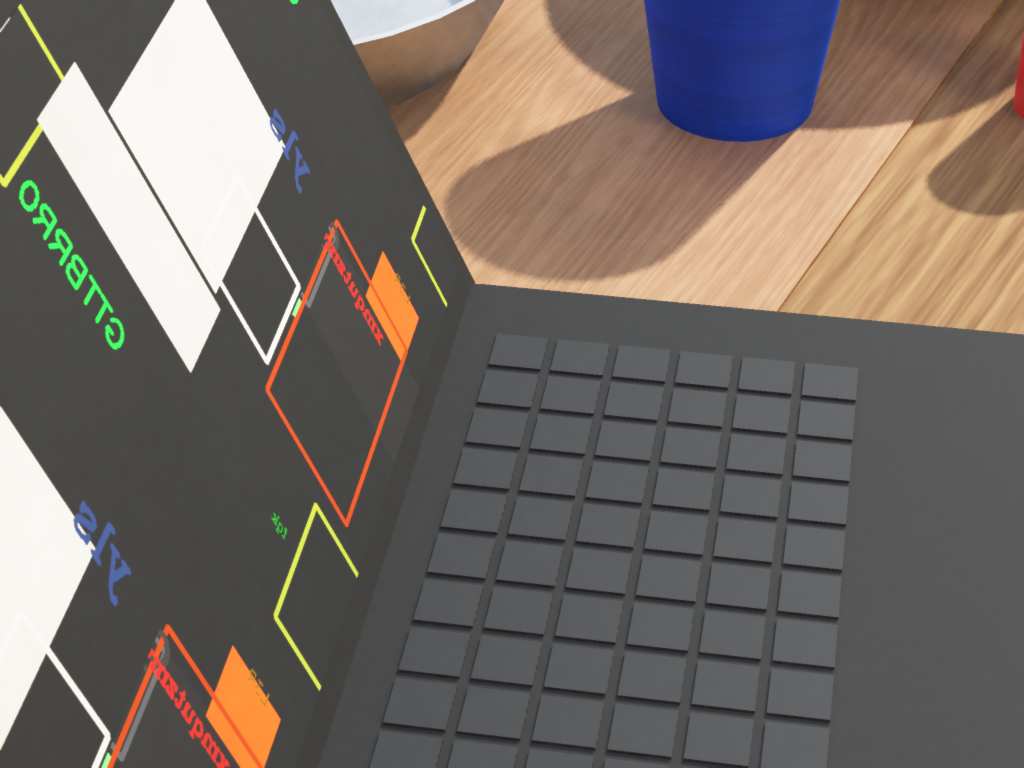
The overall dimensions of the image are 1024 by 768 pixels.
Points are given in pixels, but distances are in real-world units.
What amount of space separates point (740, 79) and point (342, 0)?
0.182 meters

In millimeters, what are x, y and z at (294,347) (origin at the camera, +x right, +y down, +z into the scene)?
(-57, -10, 601)

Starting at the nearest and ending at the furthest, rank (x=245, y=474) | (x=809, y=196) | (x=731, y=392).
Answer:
(x=245, y=474), (x=731, y=392), (x=809, y=196)

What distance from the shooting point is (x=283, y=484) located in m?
0.578

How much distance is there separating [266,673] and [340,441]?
86 millimetres

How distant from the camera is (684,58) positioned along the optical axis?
0.801 m

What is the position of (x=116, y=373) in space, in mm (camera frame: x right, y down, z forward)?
(-90, -2, 516)

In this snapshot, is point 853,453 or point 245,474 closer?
point 245,474

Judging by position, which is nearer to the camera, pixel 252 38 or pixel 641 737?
pixel 641 737

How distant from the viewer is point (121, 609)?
496 millimetres

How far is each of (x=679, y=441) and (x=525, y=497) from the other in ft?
0.168

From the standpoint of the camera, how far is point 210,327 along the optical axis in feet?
1.843

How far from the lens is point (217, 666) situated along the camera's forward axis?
0.528 metres

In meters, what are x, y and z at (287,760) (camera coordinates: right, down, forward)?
(-0.054, 0.091, 0.547)

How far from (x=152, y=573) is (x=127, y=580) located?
11mm

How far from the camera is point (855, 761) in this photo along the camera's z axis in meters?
0.562

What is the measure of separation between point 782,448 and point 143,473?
215mm

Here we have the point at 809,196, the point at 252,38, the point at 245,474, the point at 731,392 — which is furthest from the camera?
the point at 809,196

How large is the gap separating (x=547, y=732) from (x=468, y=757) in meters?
0.021

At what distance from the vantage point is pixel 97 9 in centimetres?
54.7

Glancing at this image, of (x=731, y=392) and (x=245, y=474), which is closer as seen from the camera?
(x=245, y=474)

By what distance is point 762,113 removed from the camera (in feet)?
2.655

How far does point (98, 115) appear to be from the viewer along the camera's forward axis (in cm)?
53.5
